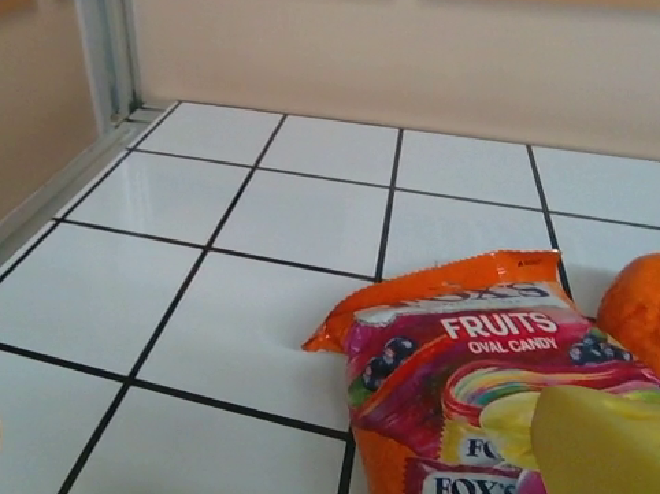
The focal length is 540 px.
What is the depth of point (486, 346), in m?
0.196
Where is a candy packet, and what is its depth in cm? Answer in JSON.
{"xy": [453, 348], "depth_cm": 19.5}
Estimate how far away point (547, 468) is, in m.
0.091
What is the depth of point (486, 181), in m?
0.387
